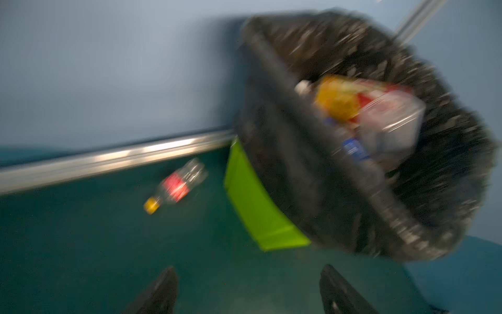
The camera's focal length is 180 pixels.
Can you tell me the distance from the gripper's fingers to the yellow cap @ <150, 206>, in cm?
Something like 40.9 cm.
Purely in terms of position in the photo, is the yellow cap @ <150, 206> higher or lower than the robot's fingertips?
The yellow cap @ <150, 206> is higher in the photo.
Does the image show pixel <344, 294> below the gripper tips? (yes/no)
Yes.
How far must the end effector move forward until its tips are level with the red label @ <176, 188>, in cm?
29.1 cm in the pointing direction.
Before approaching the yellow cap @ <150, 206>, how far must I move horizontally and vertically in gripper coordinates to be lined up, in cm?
Go 23.3 cm to the left and 18.5 cm down.
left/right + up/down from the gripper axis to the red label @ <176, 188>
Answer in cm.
To center the red label @ <176, 188> on the tool axis, the gripper moves 16.5 cm to the left and 14.2 cm down.
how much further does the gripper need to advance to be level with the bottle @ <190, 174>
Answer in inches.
About 12.4 in, forward only.
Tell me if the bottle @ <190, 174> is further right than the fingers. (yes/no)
no
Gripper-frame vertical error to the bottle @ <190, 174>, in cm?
In the gripper's frame, the vertical correction needed to align with the bottle @ <190, 174> is 12.4 cm down.
